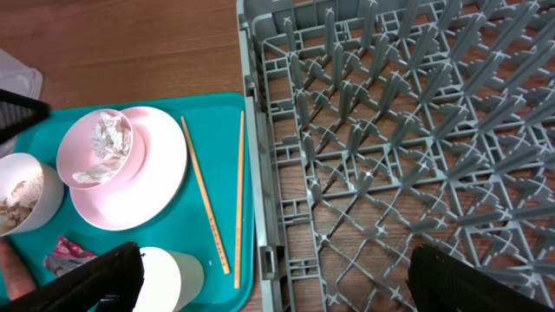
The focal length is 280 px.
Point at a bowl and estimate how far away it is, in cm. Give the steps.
Position in the image: (78, 159)
Edges: (58, 149), (144, 149)
Apparent span = 144 - 58 = 86 px
True span: about 12.2 cm
Distance from the camera = focal length * true span / apparent span = 280 * 12.2 / 86 = 39.7 cm
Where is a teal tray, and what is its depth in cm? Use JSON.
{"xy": [176, 230], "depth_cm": 38.1}
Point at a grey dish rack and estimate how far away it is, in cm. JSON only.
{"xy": [461, 170], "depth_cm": 29.0}
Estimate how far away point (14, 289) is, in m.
0.368
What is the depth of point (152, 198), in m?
0.397
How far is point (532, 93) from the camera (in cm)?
33.8
